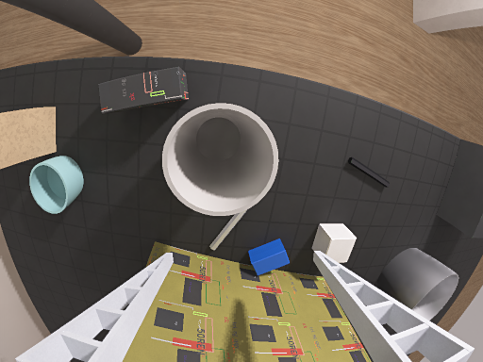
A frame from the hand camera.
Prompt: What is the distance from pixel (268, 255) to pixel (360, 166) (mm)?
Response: Around 142mm

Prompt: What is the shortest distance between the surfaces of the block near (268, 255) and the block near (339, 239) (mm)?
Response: Around 36mm

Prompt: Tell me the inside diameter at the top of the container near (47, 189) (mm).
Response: Around 49mm

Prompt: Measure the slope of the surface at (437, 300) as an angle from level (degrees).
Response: Around 85°

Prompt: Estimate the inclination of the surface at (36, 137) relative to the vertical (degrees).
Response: Around 16°

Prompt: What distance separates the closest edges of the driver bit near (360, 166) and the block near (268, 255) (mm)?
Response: Around 115mm

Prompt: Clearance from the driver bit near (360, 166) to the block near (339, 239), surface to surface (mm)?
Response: Around 66mm

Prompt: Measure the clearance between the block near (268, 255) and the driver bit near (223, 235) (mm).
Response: Around 34mm

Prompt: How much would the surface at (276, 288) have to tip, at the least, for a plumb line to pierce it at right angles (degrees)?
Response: Around 90°

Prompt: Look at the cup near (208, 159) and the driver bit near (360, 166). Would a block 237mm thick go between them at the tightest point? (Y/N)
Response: N

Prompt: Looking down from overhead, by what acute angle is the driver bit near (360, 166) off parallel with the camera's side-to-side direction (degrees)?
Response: Around 26°

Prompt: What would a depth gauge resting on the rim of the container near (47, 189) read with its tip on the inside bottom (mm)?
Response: Around 29mm

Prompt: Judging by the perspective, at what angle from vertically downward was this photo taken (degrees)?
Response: Around 20°

